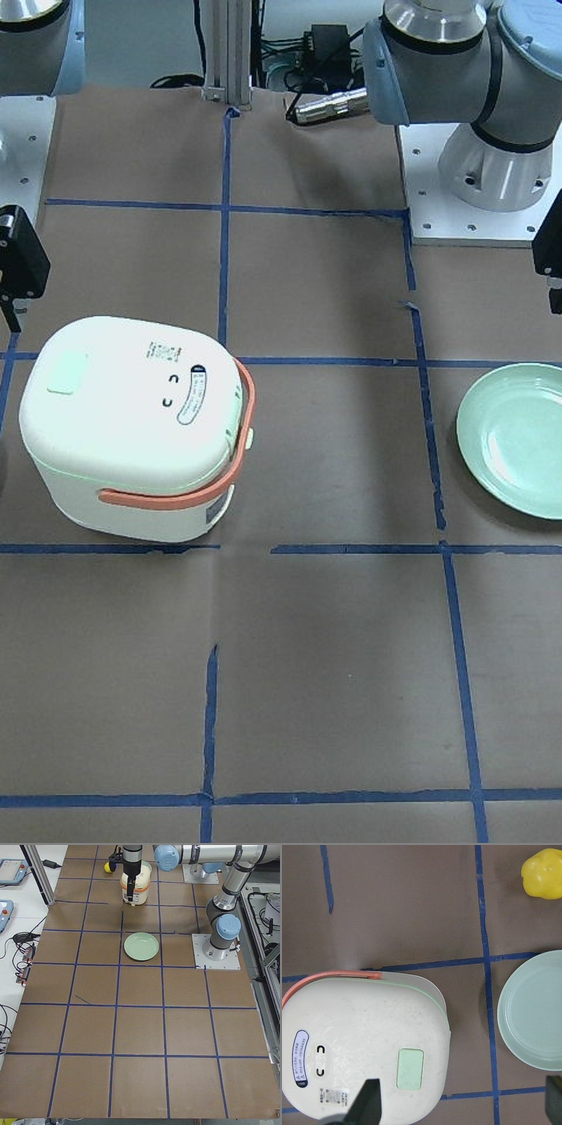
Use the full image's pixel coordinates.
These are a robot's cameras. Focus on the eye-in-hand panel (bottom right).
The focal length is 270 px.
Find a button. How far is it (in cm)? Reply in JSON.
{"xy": [409, 1068], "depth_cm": 28.5}
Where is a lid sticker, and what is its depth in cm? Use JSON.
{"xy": [334, 1097], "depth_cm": 29.0}
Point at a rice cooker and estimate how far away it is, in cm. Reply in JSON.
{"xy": [363, 1037], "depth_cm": 28.1}
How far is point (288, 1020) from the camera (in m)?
0.282
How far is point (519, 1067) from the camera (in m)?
0.476
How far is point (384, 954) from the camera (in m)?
0.451
